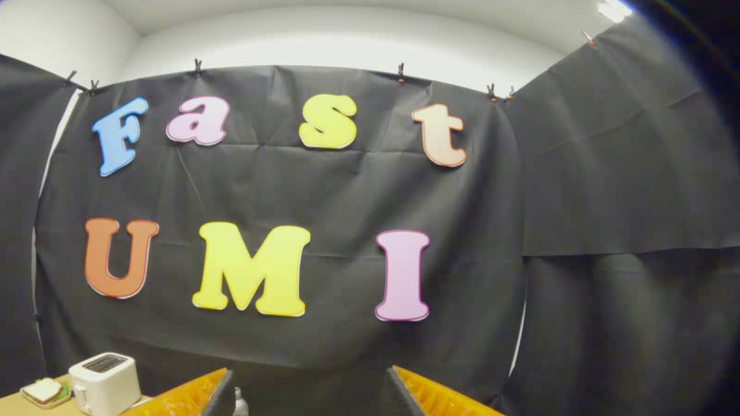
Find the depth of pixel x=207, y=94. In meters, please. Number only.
1.052
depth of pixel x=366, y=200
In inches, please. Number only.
38.3
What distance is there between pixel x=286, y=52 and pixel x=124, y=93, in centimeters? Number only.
81.7
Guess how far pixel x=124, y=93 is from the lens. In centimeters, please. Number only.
98.9
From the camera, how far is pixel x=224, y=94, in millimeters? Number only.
1067
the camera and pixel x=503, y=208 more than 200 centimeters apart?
No.
